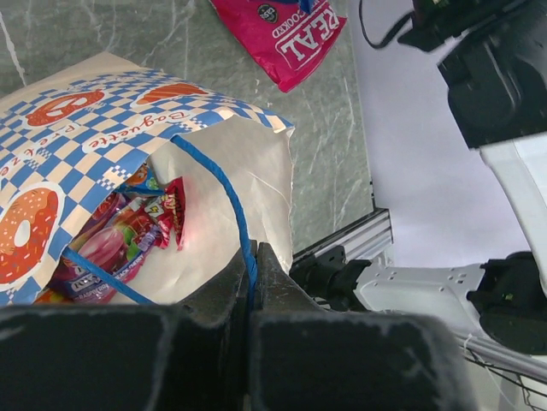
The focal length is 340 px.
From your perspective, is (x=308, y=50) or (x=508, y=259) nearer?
(x=508, y=259)

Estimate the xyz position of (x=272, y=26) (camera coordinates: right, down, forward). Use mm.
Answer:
(-1, -261, 481)

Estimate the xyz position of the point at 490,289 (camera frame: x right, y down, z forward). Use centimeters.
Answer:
(24.9, 9.4, 37.9)

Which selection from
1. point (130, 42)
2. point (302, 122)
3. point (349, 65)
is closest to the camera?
point (130, 42)

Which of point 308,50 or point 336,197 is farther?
point 336,197

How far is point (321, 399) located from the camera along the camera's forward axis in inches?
1.17

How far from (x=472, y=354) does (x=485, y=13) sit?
76.6cm

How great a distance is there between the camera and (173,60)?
18.36 inches

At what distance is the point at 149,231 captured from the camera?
0.40m

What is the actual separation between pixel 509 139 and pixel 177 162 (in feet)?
1.10

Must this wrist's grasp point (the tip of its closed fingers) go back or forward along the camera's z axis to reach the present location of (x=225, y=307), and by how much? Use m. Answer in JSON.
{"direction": "back", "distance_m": 0.072}

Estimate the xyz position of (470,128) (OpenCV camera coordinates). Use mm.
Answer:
(142, -57, 238)

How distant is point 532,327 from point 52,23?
60.1 cm

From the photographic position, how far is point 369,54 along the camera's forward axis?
2.409ft

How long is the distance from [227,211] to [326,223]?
1.131 ft

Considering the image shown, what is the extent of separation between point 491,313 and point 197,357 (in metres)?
0.40

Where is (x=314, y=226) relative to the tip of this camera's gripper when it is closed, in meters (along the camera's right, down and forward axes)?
(0.083, 0.019, 0.524)

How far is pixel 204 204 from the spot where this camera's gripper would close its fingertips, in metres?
0.27

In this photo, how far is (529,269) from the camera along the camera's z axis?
1.162ft

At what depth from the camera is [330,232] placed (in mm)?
704

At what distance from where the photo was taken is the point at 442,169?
700 millimetres

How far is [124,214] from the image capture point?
1.283ft

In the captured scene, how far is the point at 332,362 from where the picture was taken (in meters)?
0.03

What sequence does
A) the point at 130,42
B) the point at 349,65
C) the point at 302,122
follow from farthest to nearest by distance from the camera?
the point at 349,65
the point at 302,122
the point at 130,42

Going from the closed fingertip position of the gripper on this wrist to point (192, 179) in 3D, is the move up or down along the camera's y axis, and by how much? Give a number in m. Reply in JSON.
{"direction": "up", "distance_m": 0.053}

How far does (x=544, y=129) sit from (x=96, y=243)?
0.41 m
